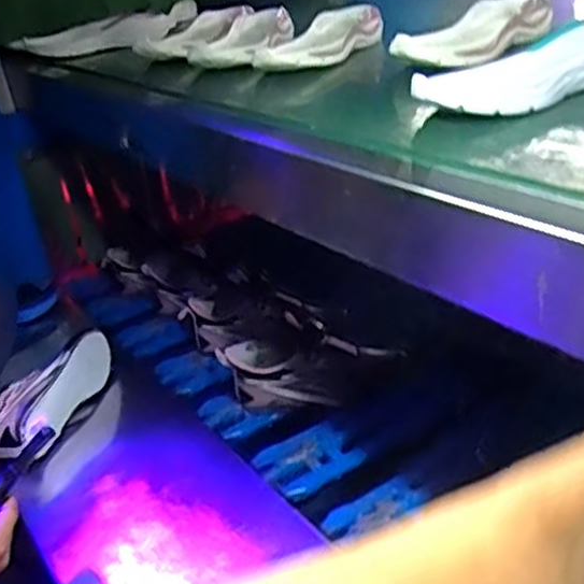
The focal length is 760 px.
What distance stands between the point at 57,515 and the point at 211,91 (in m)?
0.562

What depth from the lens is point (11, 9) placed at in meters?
1.227

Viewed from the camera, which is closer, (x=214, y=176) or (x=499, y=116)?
(x=499, y=116)

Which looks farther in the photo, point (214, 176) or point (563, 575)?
point (214, 176)

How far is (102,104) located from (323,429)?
775 mm

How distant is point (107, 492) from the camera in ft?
2.831

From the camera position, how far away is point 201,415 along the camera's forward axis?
100.1 centimetres

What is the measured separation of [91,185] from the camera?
1.477 metres

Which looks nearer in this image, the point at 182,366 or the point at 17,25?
the point at 182,366

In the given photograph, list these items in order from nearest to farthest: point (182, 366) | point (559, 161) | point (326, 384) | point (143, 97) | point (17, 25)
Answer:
point (559, 161), point (326, 384), point (182, 366), point (17, 25), point (143, 97)

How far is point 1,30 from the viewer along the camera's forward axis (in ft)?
4.008

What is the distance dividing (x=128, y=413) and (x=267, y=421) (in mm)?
205

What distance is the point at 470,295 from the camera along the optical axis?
1.666 feet

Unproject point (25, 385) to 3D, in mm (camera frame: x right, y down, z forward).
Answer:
(-336, 118, 938)

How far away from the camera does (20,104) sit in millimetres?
1299

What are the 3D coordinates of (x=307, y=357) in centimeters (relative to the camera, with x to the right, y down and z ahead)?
(1.9, 8.4, 96.3)

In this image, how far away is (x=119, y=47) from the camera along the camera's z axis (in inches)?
50.93

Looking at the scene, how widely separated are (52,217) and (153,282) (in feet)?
1.010

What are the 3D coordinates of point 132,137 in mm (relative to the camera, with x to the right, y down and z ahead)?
(-309, -301, 1453)

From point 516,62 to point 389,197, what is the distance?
239mm

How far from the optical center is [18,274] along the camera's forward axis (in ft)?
4.564

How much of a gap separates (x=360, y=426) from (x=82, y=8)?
0.888 m

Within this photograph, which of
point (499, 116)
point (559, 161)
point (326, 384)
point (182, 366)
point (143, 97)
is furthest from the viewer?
point (143, 97)
